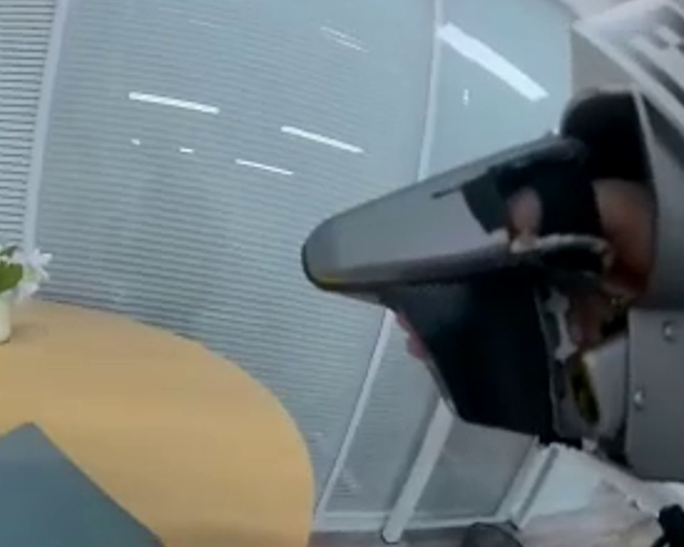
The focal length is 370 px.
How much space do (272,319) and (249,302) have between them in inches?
3.48

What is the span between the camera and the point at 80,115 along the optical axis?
2.621ft

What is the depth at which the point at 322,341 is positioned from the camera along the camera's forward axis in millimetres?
1197

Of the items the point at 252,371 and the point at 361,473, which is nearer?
the point at 252,371

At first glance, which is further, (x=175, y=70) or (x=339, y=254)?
(x=175, y=70)

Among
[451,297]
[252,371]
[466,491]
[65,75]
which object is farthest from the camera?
[466,491]

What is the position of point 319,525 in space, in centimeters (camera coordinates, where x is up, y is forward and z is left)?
(-95.5, 129.1, 1.3)

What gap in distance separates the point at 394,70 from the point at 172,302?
3.254ft

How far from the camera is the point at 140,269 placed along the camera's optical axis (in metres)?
0.90

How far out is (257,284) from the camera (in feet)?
3.52

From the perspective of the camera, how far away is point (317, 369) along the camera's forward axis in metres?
1.20

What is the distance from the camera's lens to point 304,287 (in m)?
1.15

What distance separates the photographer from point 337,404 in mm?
1255

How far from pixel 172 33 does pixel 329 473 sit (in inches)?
58.30

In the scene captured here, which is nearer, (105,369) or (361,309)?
(105,369)

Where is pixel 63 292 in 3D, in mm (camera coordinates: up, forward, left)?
(-16, 795, 702)

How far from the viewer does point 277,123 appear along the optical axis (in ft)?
3.50

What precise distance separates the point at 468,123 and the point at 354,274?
1.43 meters

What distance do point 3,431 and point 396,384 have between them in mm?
1281

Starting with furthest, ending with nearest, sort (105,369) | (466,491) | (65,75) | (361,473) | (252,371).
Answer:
(466,491) → (361,473) → (252,371) → (65,75) → (105,369)

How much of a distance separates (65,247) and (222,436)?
2.523 feet

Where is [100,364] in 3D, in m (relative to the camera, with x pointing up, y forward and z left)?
(-0.115, 0.425, 0.319)

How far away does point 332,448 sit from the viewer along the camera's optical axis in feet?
4.17
